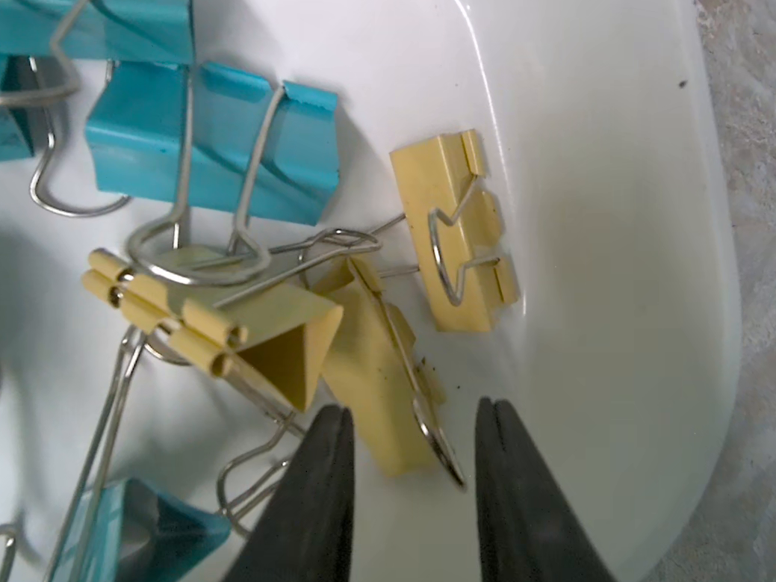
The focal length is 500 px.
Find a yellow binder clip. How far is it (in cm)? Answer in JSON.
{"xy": [452, 213], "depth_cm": 13.6}
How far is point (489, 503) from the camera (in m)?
0.074
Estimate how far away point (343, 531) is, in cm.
7.7
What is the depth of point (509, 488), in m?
0.070
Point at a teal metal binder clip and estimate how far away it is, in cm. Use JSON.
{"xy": [134, 125], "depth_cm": 10.8}
